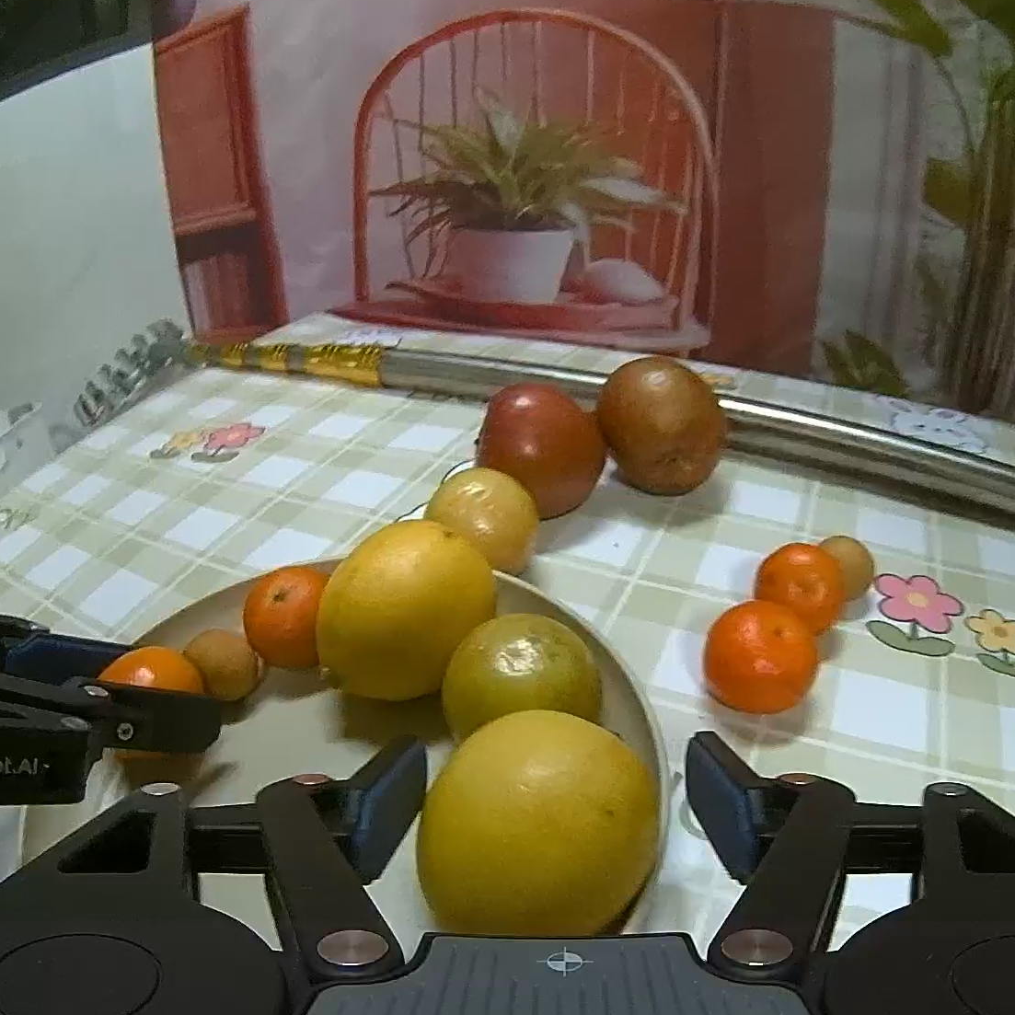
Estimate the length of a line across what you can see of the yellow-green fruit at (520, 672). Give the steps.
Real span ≈ 4.4 cm
Endpoints: (444, 682), (594, 663)
Span in the image = √((594 − 444)² + (682 − 663)²) = 151 px
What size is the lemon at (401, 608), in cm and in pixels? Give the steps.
Real span ≈ 6.0 cm
Endpoints: (343, 689), (456, 534)
Span in the image = √((456 − 343)² + (689 − 534)²) = 192 px
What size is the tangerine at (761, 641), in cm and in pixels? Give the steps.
Real span ≈ 3.7 cm
Endpoints: (761, 601), (761, 713)
Span in the image = 713 − 601 = 112 px
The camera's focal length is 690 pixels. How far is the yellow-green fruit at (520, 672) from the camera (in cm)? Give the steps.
Depth = focal length × real span / span in the image = 690 × 4.4 / 151 = 20.1 cm
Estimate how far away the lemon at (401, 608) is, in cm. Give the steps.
Depth = focal length × real span / span in the image = 690 × 6.0 / 192 = 21.6 cm
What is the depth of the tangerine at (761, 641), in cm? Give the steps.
Depth = focal length × real span / span in the image = 690 × 3.7 / 112 = 22.8 cm
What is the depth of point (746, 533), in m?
0.309
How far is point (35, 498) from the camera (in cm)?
37.0
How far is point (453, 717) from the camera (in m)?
0.194
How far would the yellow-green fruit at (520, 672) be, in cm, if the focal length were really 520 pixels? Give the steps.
Depth = focal length × real span / span in the image = 520 × 4.4 / 151 = 15.2 cm
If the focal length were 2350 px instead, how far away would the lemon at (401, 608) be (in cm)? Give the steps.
Depth = focal length × real span / span in the image = 2350 × 6.0 / 192 = 73.4 cm
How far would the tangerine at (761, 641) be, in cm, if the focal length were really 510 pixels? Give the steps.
Depth = focal length × real span / span in the image = 510 × 3.7 / 112 = 16.8 cm
